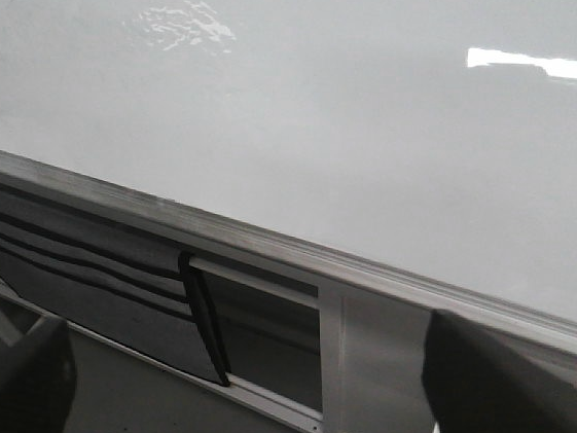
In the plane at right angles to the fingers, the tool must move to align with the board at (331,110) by 50 mm right and 23 mm up.
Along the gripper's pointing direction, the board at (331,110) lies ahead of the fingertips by 205 mm.
